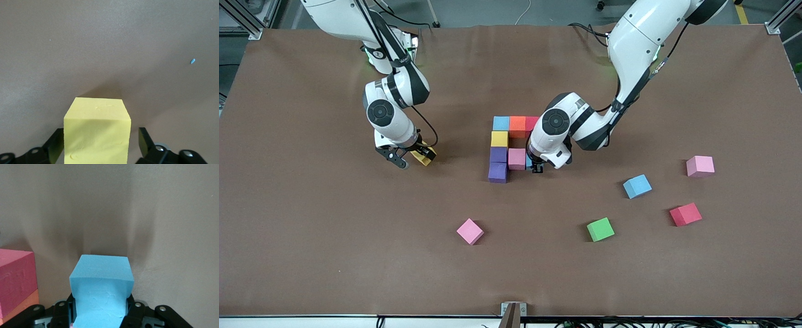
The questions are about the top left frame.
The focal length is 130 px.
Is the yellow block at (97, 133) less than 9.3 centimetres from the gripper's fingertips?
Yes
